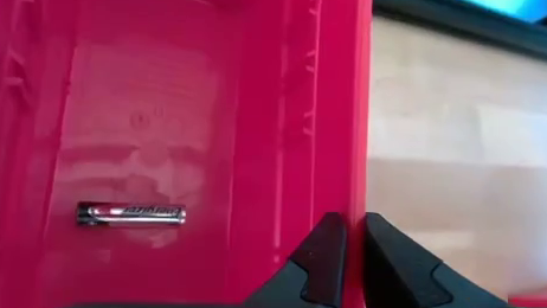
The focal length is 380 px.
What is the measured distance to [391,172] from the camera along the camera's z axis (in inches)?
9.19

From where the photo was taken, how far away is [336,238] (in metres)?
0.084

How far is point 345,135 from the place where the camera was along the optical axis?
11.4 centimetres

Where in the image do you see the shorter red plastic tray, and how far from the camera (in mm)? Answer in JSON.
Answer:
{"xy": [265, 124], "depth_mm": 163}

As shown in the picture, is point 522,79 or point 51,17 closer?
point 51,17

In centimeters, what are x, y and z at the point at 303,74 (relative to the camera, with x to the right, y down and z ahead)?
(1.1, -2.9, 14.2)

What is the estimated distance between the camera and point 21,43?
0.404 feet

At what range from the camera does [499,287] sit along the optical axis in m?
0.252

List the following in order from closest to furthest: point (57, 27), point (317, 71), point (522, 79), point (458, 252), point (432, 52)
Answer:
point (317, 71)
point (57, 27)
point (458, 252)
point (432, 52)
point (522, 79)

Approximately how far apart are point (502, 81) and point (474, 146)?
7.3cm

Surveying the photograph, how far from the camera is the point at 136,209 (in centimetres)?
16.6

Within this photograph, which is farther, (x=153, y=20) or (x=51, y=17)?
(x=153, y=20)

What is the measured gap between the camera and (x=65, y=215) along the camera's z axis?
157 millimetres

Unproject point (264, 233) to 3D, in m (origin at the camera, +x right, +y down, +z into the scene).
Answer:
(-0.003, 0.031, 0.151)

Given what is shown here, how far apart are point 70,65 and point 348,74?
119 millimetres

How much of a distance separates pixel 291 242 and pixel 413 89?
169mm

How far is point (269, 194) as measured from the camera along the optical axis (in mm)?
152

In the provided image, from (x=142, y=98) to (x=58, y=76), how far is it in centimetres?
3.3
